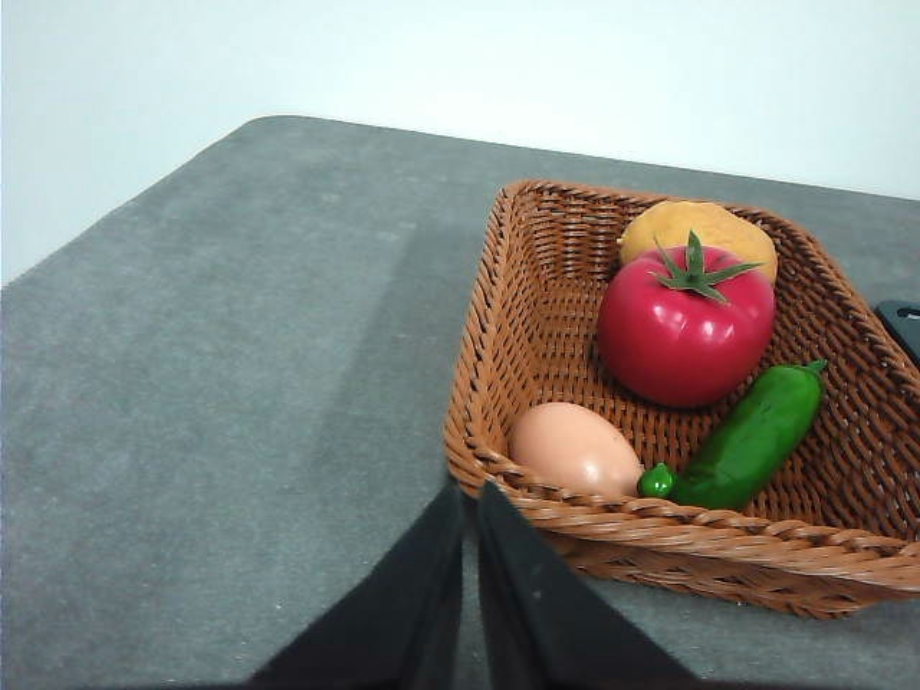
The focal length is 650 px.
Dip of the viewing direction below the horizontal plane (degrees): 33
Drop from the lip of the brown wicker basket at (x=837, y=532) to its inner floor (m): 0.055
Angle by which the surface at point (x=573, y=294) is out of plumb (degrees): 88
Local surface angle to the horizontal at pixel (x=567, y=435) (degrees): 20
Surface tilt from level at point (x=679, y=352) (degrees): 84
